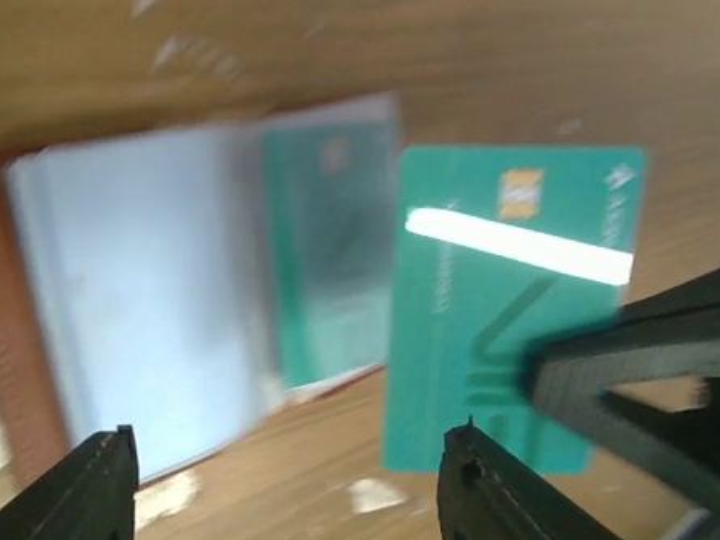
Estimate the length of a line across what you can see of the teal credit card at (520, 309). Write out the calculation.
True size ≈ 5.2 cm
Endpoints: (393, 302), (614, 315)
Size in the image = √((614 - 393)² + (315 - 302)²) = 221 px
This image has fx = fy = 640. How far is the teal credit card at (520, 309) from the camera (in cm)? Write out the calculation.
Depth = focal length · true size / size in the image = 640 · 5.2 / 221 = 15.1 cm
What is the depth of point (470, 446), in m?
0.09
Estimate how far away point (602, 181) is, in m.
0.14
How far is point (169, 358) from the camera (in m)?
0.18
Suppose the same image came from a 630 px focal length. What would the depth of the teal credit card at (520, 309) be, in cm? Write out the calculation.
Depth = focal length · true size / size in the image = 630 · 5.2 / 221 = 14.8 cm
